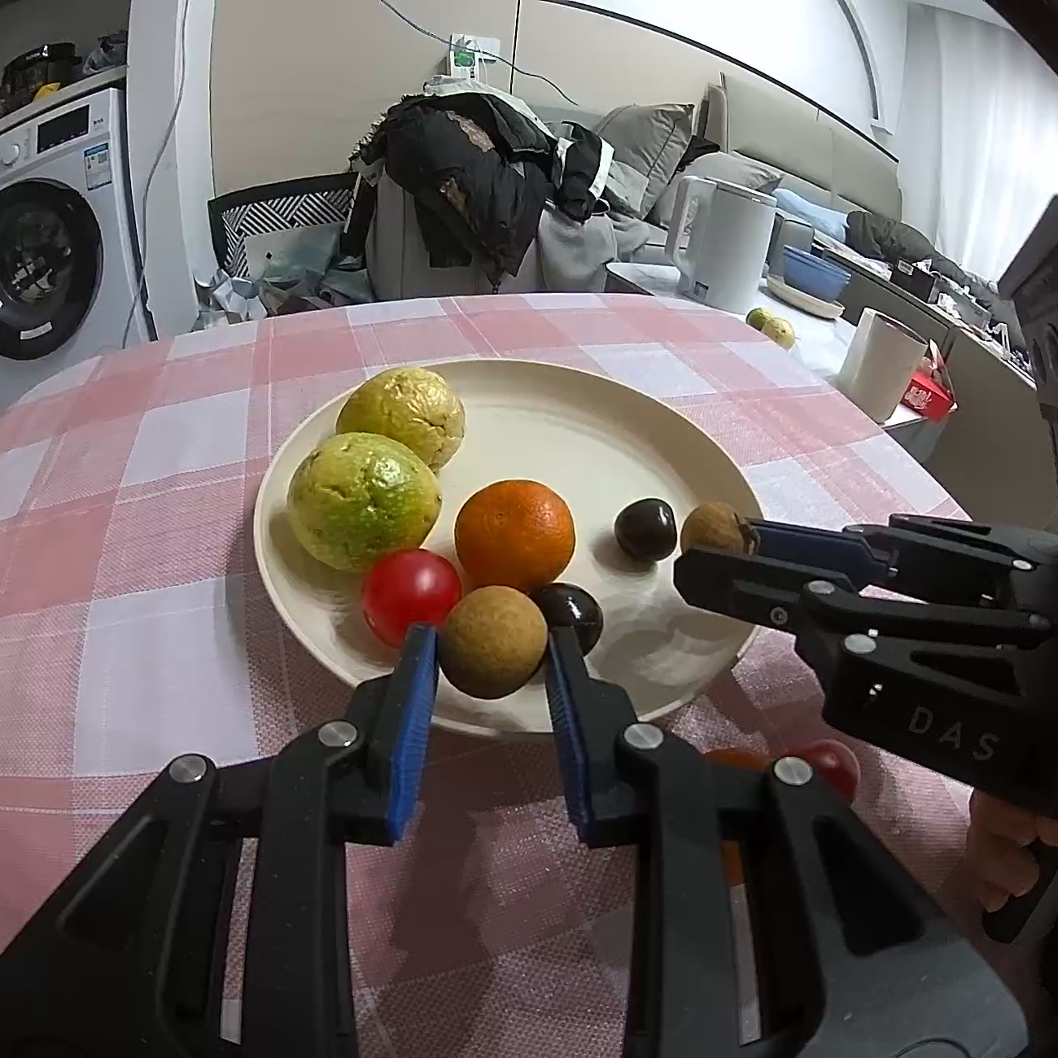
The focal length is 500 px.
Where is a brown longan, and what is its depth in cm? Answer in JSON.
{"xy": [492, 642], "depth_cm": 11.2}
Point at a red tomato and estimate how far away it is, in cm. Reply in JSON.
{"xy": [409, 596], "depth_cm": 14.0}
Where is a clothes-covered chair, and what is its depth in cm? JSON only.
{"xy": [474, 203], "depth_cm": 85.9}
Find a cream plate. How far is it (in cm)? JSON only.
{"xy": [585, 422], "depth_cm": 25.4}
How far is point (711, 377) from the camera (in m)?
0.333
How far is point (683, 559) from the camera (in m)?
0.142
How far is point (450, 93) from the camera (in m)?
0.832
